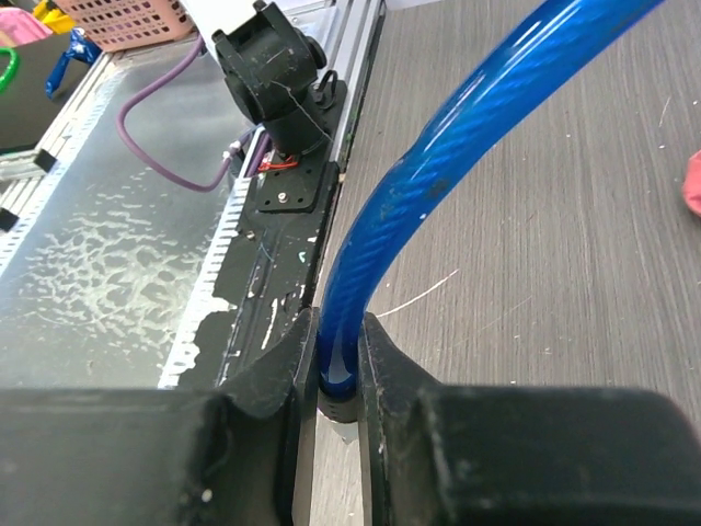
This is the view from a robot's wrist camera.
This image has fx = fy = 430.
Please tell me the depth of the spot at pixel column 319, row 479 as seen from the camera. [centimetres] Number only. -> 31.4
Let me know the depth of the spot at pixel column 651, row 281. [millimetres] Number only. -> 307
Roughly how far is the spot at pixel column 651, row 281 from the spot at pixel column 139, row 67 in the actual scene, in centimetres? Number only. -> 83.5
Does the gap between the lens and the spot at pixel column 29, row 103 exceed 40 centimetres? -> Yes.
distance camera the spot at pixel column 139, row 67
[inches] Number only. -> 30.2
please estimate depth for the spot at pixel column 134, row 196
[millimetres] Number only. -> 566
